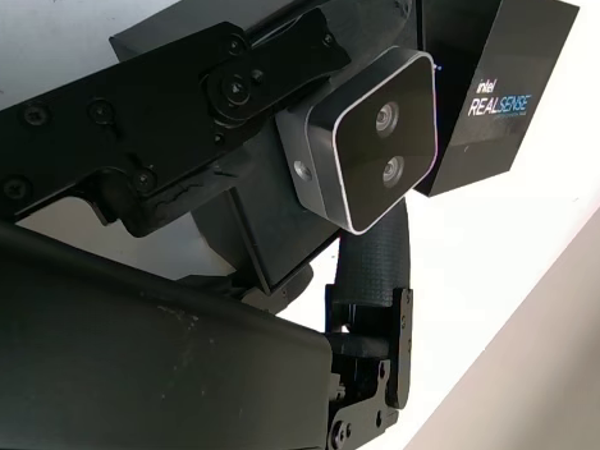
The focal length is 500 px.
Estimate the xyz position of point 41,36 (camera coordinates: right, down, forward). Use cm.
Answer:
(-5.9, -4.3, 11.3)

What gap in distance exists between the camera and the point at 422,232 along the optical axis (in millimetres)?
289

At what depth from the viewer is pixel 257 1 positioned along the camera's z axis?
115 millimetres

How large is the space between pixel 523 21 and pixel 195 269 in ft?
0.513

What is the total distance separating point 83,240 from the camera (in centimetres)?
14.1

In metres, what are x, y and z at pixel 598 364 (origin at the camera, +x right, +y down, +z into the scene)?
(0.351, 0.165, 0.600)

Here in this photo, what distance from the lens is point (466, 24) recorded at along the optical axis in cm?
19.0

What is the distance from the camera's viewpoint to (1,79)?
111mm

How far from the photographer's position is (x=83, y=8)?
116 mm

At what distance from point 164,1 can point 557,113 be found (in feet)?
1.089

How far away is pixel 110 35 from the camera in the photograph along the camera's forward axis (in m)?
0.123

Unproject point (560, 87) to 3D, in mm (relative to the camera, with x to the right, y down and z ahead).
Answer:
(185, -98, 355)

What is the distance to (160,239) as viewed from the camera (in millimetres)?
160

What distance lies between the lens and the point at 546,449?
1.861 ft
